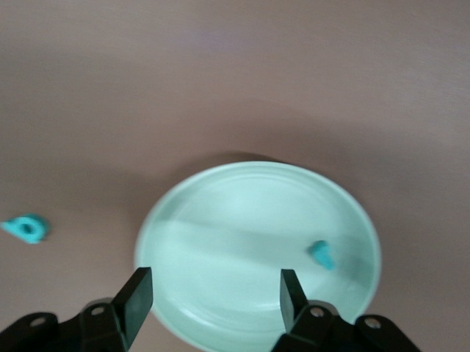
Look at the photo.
Which do the jaws come closer to, the green plate at x=242, y=228 or the small teal letter at x=322, y=254?
Answer:
The green plate.
